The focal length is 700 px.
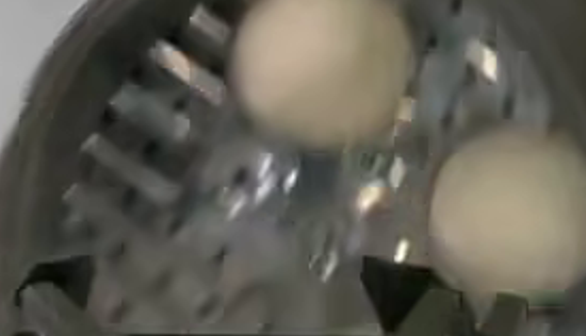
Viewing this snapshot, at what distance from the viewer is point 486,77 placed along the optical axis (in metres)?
0.35

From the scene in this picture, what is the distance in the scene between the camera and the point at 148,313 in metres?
0.32

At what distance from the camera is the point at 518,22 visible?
1.142ft

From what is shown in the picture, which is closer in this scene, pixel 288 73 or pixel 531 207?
pixel 288 73

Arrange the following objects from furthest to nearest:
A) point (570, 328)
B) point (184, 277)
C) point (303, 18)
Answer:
point (570, 328)
point (184, 277)
point (303, 18)

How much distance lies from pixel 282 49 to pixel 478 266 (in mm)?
134

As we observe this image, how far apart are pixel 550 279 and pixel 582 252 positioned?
18mm

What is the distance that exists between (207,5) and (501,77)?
0.15m

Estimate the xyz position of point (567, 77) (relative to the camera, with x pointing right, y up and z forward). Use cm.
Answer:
(13.1, 4.5, 35.3)

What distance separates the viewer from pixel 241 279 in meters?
0.33

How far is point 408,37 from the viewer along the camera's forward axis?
0.31 metres

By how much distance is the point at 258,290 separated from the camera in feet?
1.08

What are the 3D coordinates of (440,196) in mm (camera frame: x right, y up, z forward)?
(66, -12, 337)

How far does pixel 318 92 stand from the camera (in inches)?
11.29

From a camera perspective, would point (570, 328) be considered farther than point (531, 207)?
Yes

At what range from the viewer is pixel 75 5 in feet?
1.40

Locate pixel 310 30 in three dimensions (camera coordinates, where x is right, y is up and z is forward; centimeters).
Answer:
(0.6, 5.6, 28.3)

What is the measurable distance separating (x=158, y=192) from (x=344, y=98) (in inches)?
3.67

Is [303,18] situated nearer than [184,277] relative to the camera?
Yes

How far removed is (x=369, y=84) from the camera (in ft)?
0.96

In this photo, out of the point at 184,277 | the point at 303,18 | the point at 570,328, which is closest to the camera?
the point at 303,18

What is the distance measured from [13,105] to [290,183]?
8.12 inches

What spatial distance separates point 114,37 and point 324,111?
3.76 inches
